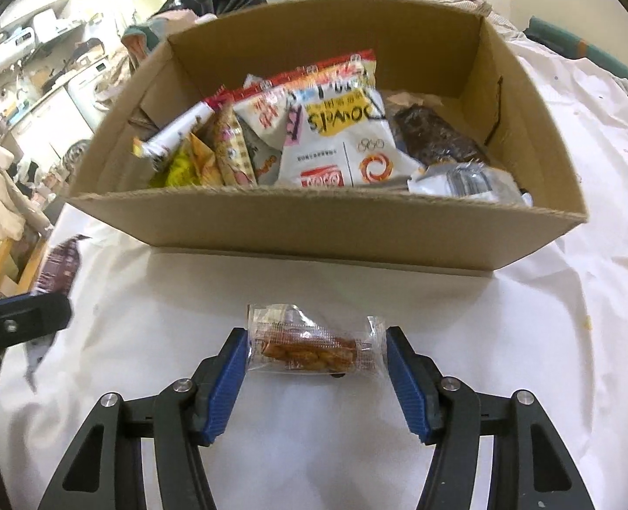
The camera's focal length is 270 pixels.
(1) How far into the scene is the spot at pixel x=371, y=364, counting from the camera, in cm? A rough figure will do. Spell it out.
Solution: twelve centimetres
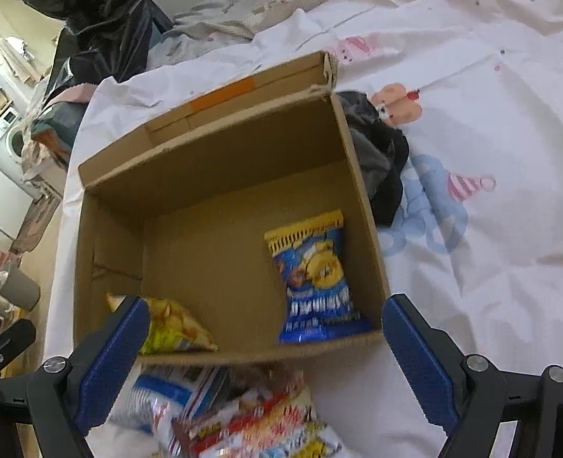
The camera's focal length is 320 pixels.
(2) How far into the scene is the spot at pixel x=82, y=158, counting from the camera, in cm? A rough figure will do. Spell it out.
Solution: fifty-one centimetres
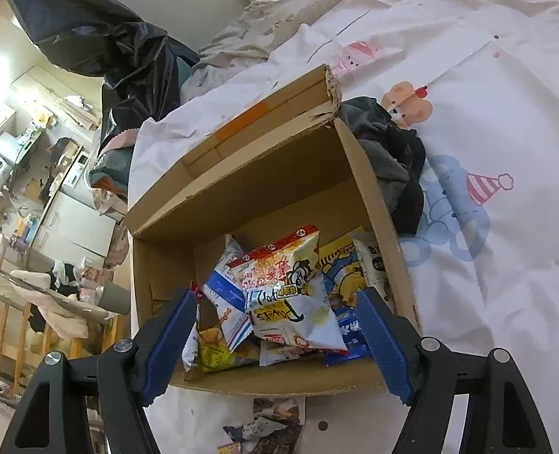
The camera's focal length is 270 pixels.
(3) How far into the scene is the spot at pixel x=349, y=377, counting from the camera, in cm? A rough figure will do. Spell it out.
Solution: sixteen centimetres
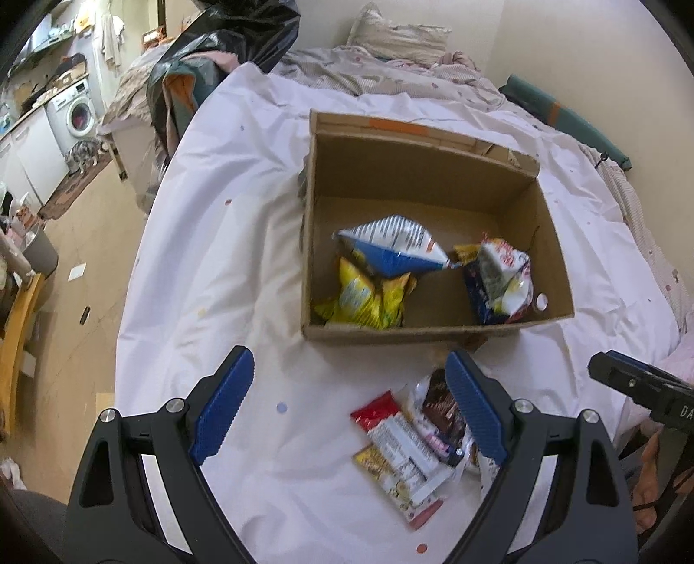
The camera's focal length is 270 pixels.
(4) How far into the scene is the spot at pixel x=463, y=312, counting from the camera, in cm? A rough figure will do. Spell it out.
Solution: twenty-nine centimetres
